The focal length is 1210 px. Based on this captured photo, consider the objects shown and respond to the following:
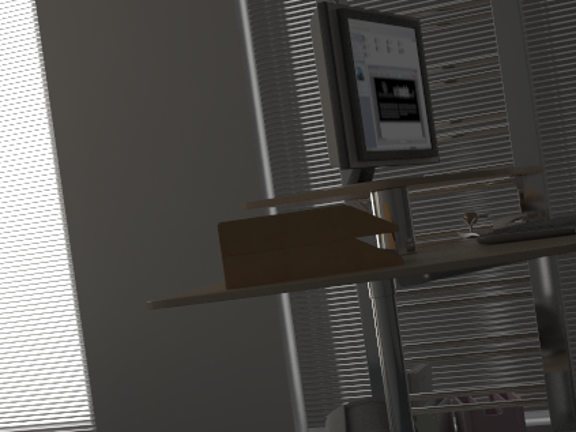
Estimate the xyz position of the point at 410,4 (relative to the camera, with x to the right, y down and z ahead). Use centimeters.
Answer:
(42, -73, 425)

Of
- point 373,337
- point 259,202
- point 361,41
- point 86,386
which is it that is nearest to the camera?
point 259,202

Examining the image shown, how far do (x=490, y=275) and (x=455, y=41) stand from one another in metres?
0.81

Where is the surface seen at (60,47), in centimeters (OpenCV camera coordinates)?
(-87, -65, 459)

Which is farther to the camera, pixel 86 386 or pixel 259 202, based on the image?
pixel 86 386

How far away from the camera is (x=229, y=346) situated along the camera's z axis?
4422 millimetres

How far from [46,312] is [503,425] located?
1874mm

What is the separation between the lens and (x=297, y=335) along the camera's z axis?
4416 millimetres

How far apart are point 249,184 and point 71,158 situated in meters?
0.73

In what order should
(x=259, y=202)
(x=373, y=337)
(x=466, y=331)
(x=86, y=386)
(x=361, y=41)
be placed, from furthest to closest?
(x=86, y=386), (x=466, y=331), (x=373, y=337), (x=361, y=41), (x=259, y=202)

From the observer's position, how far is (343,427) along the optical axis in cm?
229

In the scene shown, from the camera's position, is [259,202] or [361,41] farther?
[361,41]

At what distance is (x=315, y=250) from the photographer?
6.86 ft

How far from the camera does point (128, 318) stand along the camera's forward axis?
14.9ft

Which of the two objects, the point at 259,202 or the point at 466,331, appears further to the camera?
the point at 466,331

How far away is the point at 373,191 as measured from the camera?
254 centimetres

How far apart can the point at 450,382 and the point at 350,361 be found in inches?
14.1

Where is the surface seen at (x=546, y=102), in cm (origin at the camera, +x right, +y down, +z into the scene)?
(86, -38, 412)

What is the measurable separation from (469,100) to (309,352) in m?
1.06

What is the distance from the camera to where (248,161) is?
4.37 meters

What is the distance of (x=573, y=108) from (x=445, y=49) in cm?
47

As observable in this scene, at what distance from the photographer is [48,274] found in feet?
15.9

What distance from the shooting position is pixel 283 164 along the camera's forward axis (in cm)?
441
